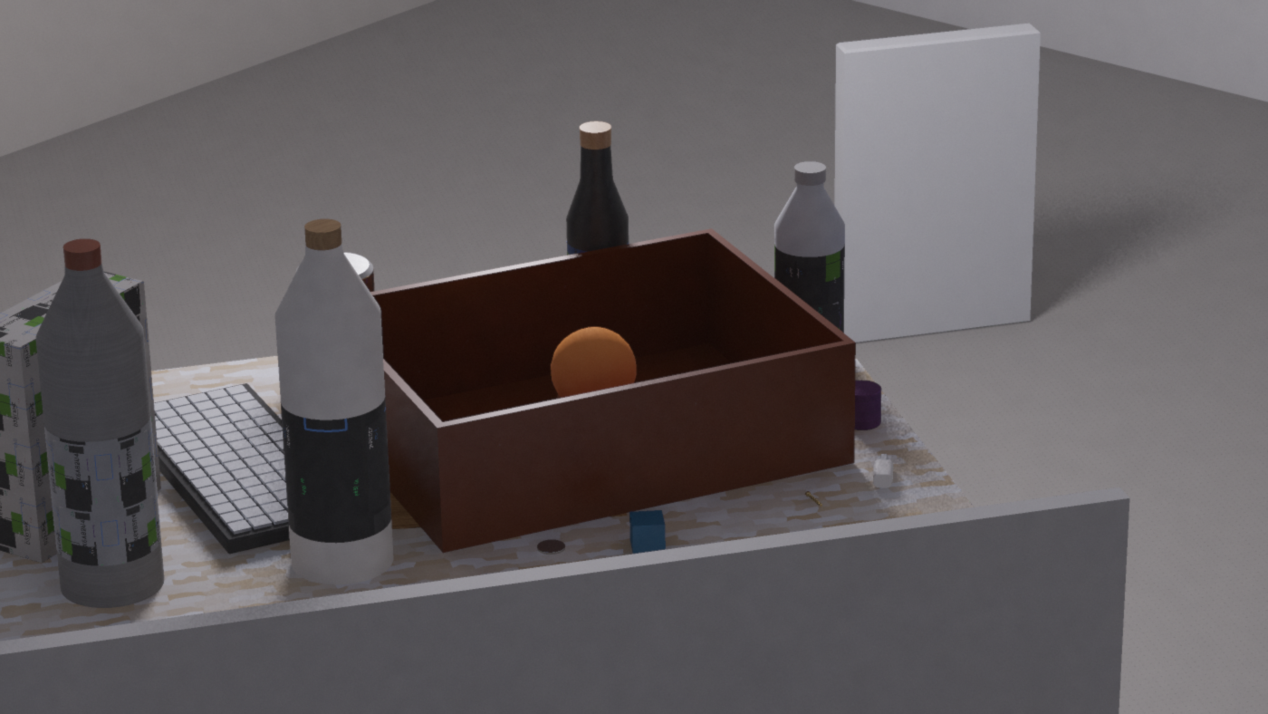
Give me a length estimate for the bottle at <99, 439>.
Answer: 32 centimeters
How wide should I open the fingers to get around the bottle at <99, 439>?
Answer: 9 centimeters
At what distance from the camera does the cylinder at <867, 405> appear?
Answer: 308 centimeters
